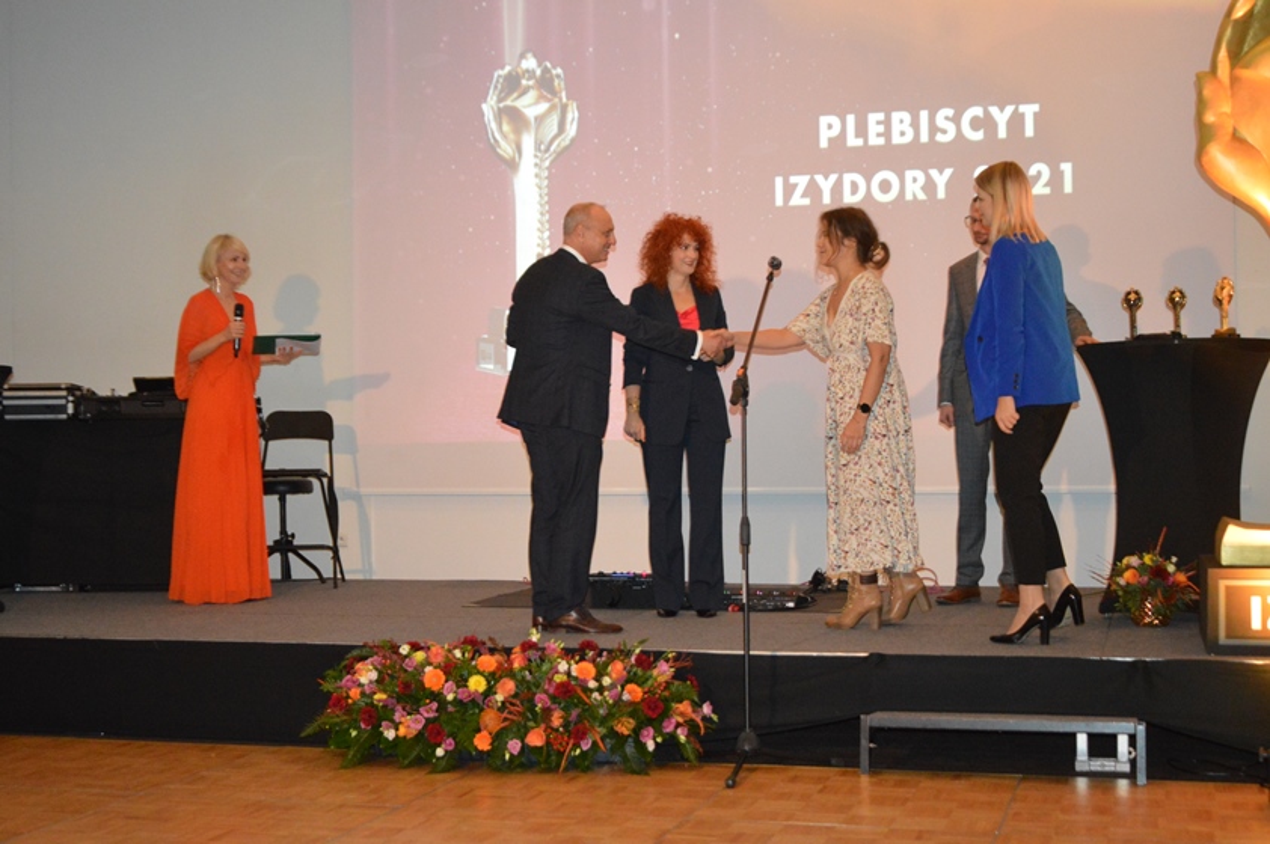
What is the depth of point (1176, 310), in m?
7.80
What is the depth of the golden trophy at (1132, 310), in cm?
785.0
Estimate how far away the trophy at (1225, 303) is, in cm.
768.0
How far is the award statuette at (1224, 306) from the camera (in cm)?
768.0
